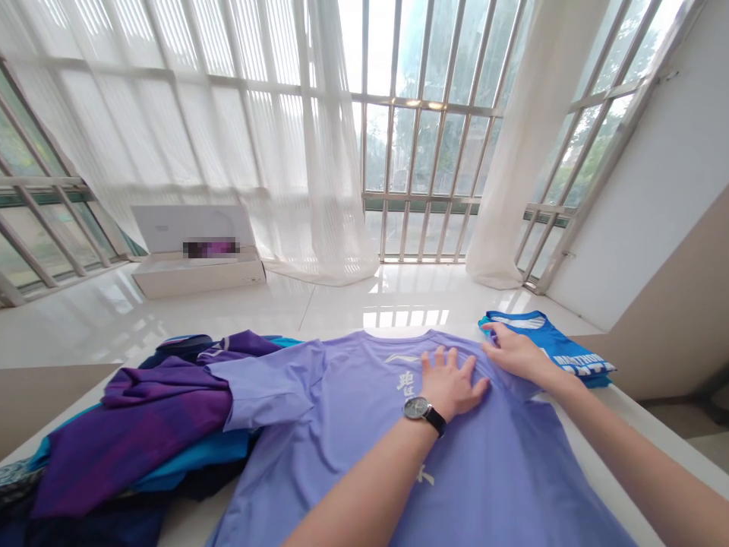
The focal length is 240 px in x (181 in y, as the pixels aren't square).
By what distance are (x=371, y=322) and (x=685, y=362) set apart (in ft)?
4.55

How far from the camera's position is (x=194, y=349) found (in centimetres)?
49.5

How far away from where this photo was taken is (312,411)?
0.38 m

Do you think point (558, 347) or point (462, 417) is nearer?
point (462, 417)

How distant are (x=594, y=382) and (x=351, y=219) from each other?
97.2 cm

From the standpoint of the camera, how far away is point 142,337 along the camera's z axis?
150.5cm

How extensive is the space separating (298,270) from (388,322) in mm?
744

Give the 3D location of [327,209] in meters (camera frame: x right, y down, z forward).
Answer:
(-0.144, -0.350, 1.000)

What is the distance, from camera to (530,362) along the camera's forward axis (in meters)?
0.28

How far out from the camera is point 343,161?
0.90 meters

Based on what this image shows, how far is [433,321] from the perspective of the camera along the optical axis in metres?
1.51

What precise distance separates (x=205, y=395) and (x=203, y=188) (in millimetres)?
1011

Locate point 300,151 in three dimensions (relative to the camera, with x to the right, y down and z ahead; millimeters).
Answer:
(-216, -565, 863)

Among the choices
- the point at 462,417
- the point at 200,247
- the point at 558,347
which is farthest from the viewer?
the point at 200,247

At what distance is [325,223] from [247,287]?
0.49 metres

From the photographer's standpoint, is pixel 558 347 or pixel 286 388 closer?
pixel 286 388

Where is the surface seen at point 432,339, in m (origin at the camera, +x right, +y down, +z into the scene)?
(0.159, 0.201, 0.526)

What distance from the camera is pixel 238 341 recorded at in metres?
0.48

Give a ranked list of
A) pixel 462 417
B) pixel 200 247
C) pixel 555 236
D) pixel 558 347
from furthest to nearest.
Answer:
pixel 200 247, pixel 555 236, pixel 558 347, pixel 462 417

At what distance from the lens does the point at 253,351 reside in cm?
47.1

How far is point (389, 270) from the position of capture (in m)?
1.26

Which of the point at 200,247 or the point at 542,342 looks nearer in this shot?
the point at 542,342

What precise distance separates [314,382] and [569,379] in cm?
38.1
